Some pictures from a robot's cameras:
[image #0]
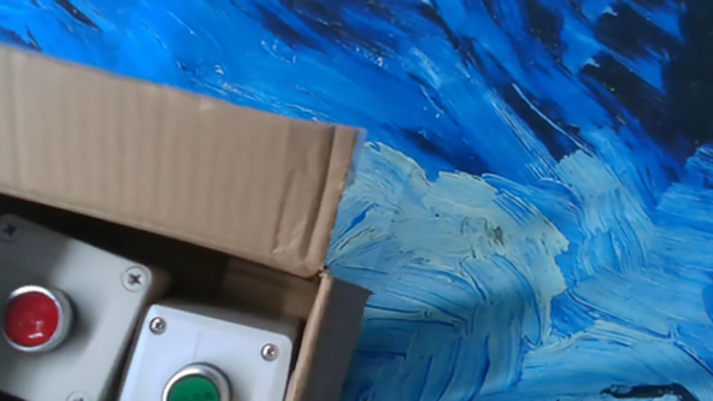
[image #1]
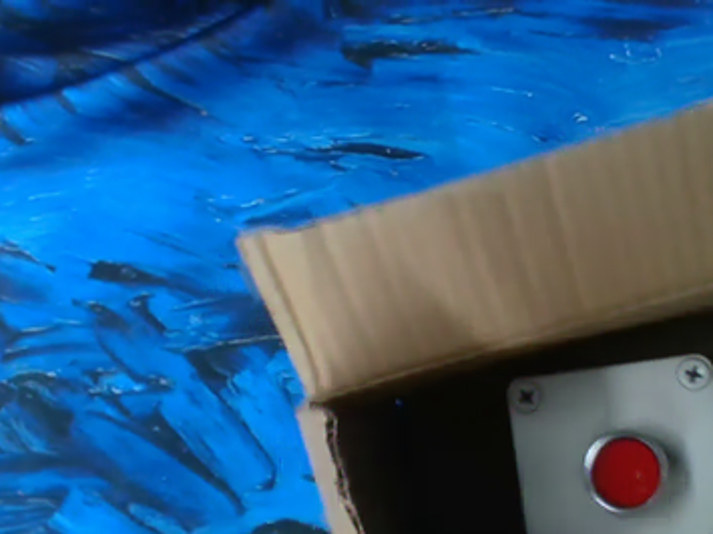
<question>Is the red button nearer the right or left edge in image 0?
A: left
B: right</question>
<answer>A</answer>
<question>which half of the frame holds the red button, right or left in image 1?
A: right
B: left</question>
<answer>A</answer>
